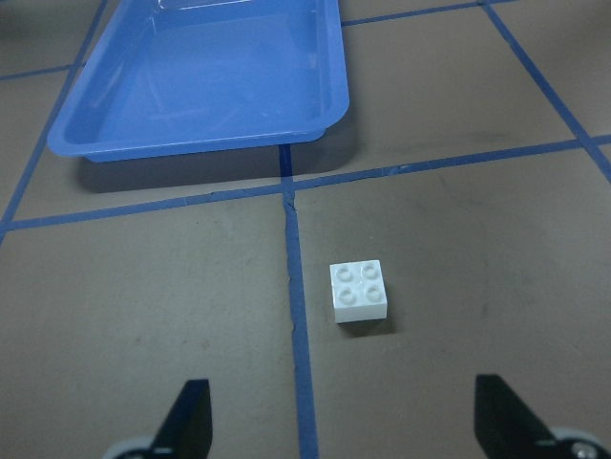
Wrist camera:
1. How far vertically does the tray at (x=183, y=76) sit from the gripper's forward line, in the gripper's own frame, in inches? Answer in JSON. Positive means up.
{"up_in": 7.4}
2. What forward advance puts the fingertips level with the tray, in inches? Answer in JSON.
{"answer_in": 13.5}
